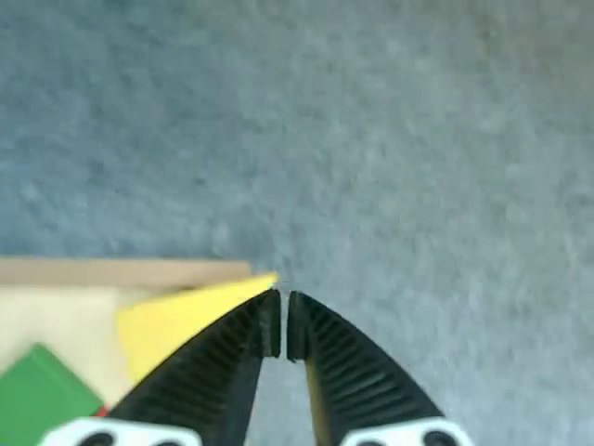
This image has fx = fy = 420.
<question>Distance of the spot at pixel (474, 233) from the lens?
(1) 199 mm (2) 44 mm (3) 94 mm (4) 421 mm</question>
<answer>(1)</answer>
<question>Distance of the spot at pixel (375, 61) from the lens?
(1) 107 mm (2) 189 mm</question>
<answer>(2)</answer>
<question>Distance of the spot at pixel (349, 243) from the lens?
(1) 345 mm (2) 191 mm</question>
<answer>(2)</answer>
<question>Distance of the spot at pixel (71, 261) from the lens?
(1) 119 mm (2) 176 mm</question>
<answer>(2)</answer>
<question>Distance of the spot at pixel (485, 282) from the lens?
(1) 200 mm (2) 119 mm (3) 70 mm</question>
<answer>(1)</answer>
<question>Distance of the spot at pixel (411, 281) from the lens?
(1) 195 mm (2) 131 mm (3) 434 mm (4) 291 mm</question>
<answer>(1)</answer>
